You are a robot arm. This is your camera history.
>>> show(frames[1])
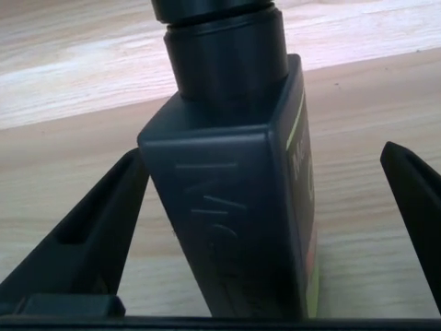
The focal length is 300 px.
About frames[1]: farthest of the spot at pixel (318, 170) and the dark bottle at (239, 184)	the spot at pixel (318, 170)
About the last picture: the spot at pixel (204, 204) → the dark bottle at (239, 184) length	1.2 cm
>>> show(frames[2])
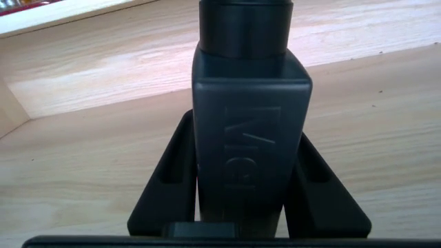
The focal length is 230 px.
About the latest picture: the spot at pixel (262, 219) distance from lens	9.3 cm
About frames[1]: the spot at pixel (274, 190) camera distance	6.6 cm
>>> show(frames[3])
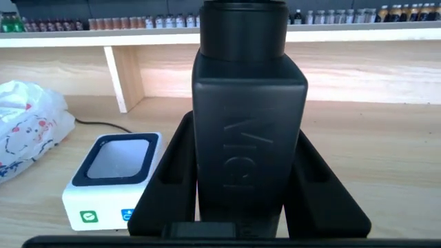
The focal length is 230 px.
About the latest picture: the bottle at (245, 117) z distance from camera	7.0 cm
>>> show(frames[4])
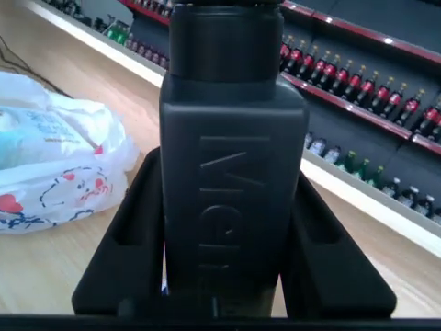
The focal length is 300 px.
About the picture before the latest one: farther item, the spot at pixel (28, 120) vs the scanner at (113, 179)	the spot at pixel (28, 120)
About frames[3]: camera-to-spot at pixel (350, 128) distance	43.3 cm
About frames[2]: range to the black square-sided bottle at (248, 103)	6.5 cm
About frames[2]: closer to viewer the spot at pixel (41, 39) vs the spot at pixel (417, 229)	the spot at pixel (417, 229)
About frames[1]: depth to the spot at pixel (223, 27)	6.5 cm
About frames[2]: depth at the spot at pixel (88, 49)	38.5 cm
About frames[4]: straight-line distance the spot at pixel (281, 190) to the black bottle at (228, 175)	1.5 cm
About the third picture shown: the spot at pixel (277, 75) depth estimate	6.8 cm
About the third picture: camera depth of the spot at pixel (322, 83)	52.7 cm
